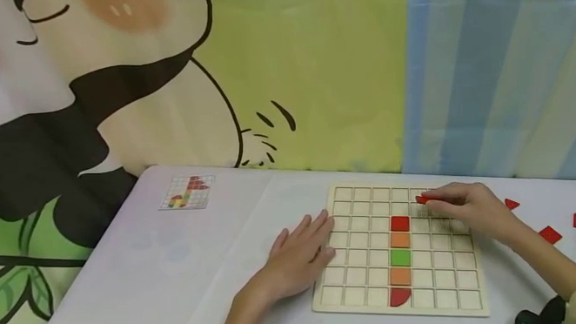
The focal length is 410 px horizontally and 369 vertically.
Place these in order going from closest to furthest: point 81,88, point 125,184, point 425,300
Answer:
point 425,300
point 81,88
point 125,184

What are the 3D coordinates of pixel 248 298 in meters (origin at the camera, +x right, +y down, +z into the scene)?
(-0.041, 0.167, 0.474)

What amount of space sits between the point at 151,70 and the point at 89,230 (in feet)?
0.889

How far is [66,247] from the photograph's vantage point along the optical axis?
62.7 cm

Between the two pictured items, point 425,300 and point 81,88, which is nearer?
point 425,300

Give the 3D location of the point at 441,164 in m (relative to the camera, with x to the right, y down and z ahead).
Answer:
(0.234, 0.005, 0.595)

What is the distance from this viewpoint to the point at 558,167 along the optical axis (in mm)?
565

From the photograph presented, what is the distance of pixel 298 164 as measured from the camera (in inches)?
26.83

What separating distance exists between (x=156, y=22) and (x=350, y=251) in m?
0.402

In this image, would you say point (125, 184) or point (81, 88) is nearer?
point (81, 88)

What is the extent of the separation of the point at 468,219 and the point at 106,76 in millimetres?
521

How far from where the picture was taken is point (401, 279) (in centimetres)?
51.7

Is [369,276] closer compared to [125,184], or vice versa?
[369,276]

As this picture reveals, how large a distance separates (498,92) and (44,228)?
0.616m

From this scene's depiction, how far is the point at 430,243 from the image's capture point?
54.5cm

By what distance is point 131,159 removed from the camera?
76.4cm

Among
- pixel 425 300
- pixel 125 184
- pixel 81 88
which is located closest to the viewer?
pixel 425 300

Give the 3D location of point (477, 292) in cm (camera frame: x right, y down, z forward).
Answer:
(23.8, 18.4, 48.7)

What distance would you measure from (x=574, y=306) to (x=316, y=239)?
0.314 meters

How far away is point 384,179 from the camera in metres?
0.640

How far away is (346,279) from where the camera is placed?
536mm

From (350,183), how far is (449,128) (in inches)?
7.37

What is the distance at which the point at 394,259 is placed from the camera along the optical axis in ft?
1.769
